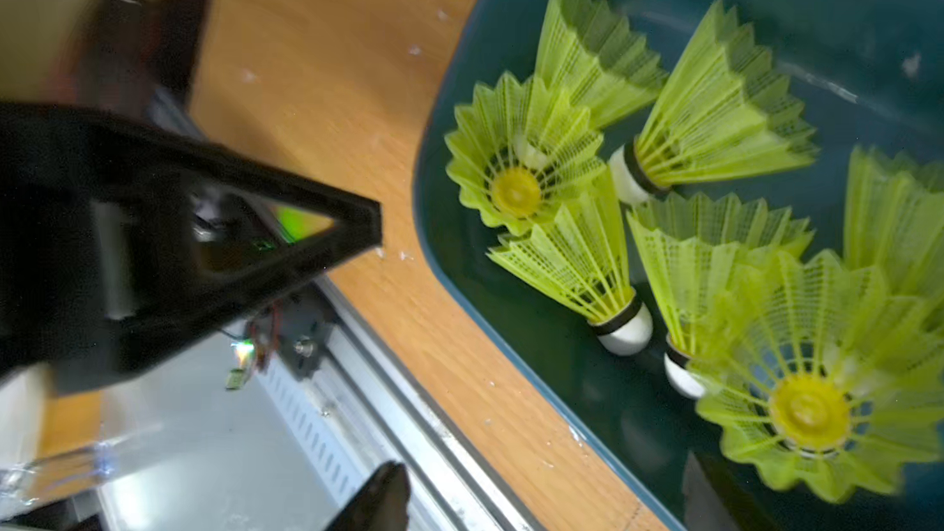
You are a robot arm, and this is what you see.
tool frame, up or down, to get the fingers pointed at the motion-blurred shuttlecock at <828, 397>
In the gripper's own frame, the vertical direction toward the motion-blurred shuttlecock at <828, 397> is down.

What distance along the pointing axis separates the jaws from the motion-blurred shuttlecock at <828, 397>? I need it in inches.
The axial distance from the jaws to the motion-blurred shuttlecock at <828, 397> is 2.0 in.

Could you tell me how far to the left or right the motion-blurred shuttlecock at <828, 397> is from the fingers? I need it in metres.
With respect to the gripper tips, the lateral displacement of the motion-blurred shuttlecock at <828, 397> is 0.104 m right.

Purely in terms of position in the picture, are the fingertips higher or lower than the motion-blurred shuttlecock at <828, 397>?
In the picture, the fingertips appear lower than the motion-blurred shuttlecock at <828, 397>.

